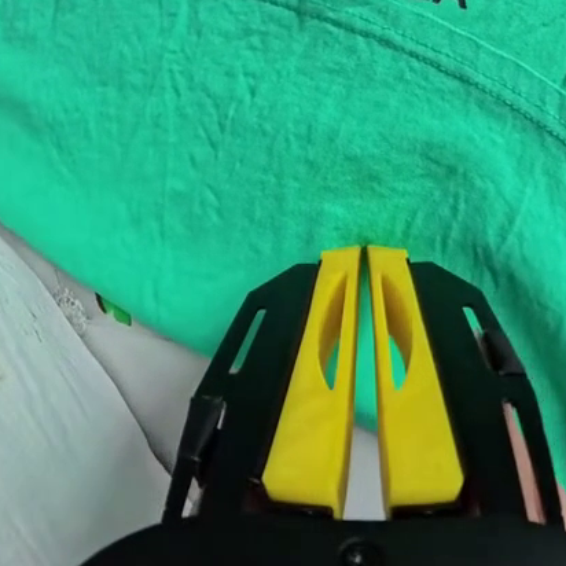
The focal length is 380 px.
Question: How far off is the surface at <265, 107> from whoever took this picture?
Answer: roughly 178 mm

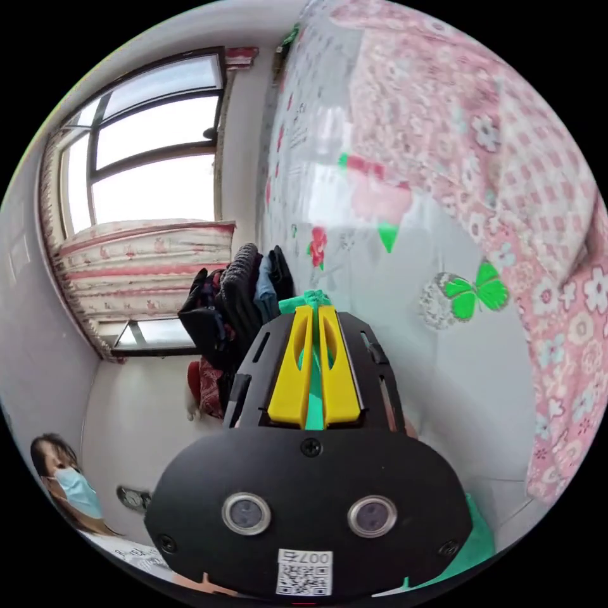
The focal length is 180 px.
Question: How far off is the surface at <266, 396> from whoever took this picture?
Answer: roughly 66 mm

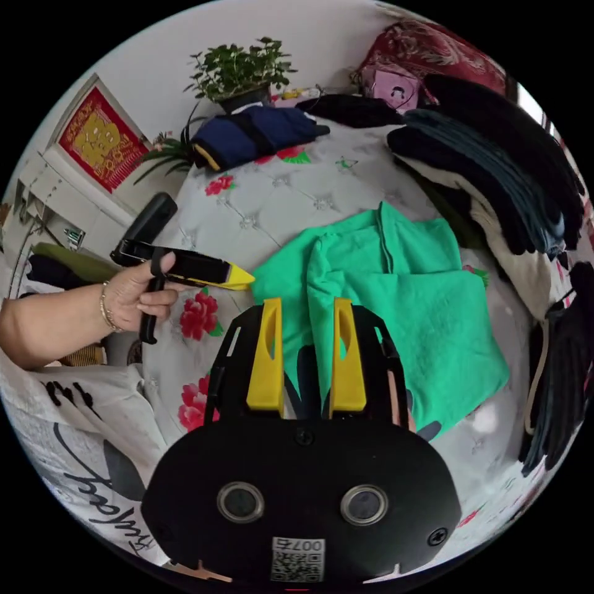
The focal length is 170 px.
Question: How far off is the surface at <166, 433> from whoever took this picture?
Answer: roughly 198 mm

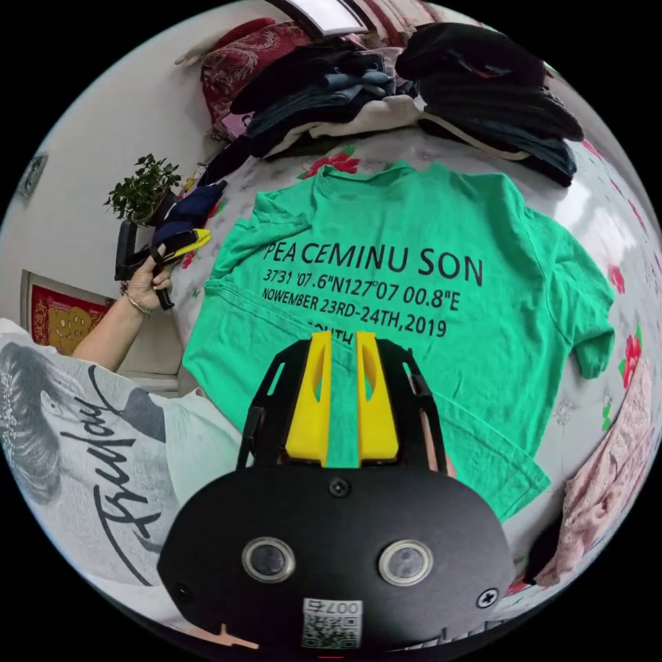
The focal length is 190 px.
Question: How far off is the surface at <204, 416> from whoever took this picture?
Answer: roughly 289 mm

